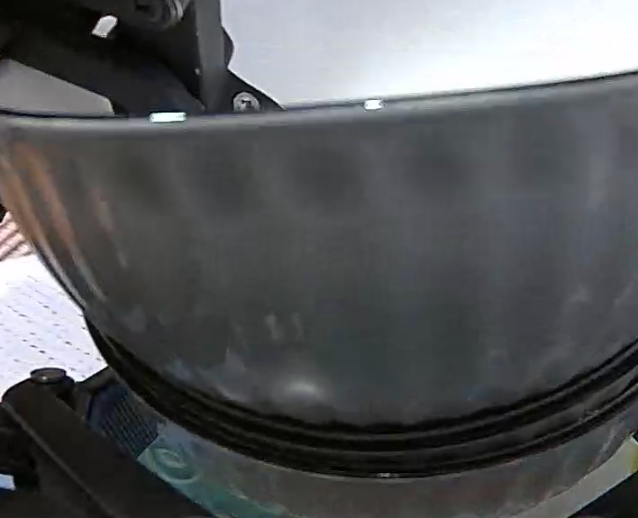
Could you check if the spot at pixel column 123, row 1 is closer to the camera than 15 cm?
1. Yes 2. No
1
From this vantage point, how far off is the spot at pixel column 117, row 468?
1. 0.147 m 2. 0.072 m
2
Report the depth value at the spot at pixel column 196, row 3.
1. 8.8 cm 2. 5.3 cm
1
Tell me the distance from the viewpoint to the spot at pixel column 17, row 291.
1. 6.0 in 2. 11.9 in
2
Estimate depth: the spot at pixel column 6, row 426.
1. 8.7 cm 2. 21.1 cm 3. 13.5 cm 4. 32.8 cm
1
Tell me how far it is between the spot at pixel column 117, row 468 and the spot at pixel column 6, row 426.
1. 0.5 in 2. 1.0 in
2
